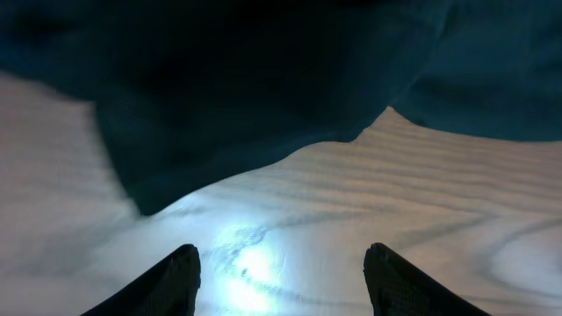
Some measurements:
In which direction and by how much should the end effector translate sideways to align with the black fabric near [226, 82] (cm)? left 2.9 cm
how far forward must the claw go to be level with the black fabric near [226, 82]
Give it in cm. about 8.4 cm
